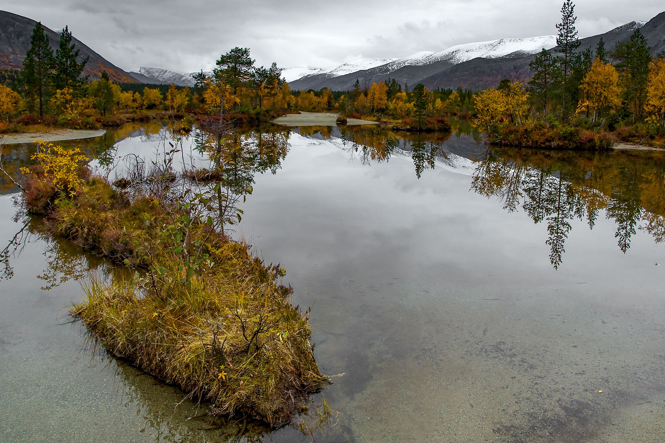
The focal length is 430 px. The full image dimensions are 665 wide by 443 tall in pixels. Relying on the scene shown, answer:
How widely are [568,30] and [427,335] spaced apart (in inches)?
2018

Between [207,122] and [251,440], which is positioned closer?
[251,440]

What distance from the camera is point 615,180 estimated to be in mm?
18372

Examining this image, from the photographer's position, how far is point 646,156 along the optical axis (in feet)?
88.6

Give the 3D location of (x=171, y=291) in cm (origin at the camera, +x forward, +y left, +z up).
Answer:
(569, 216, -94)

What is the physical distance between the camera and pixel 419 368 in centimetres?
496

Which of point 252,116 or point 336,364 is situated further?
point 252,116

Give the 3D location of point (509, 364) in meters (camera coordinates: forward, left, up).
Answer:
(5.06, -2.08, -1.68)

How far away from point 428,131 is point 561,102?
16.5 meters

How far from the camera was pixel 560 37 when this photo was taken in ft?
150

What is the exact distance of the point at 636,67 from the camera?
42038mm

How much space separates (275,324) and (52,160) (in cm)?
987

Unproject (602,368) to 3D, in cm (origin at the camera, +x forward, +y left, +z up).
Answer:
(498, -312, -170)

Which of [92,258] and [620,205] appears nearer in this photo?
[92,258]

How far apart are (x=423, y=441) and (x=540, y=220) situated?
977 cm

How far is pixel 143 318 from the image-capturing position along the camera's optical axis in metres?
5.31

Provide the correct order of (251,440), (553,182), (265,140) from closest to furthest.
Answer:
(251,440)
(553,182)
(265,140)

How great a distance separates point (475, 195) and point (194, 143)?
81.7 feet

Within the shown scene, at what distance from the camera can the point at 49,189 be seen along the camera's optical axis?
1186cm

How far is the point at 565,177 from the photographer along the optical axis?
19.4 meters

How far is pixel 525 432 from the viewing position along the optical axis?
393cm

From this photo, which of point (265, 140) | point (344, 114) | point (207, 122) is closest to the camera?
point (207, 122)

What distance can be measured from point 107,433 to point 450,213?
10.7 m
